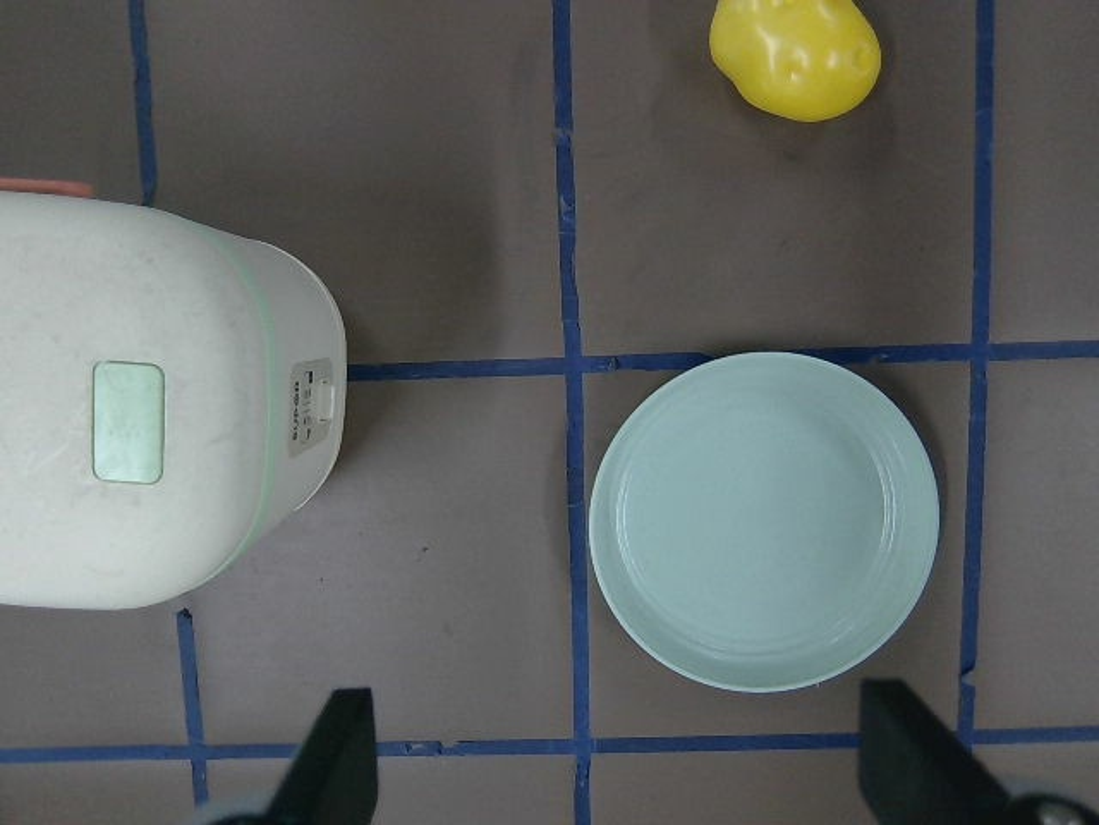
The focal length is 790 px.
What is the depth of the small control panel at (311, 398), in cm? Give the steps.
True span ≈ 4.3 cm
Opposite edges: (311, 361), (311, 447)
Apparent span = 447 − 361 = 86 px
Depth = focal length × true span / apparent span = 790 × 4.3 / 86 = 39.5 cm
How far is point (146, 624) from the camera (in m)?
0.500
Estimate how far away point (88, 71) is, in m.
0.461
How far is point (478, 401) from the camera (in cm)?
48.0
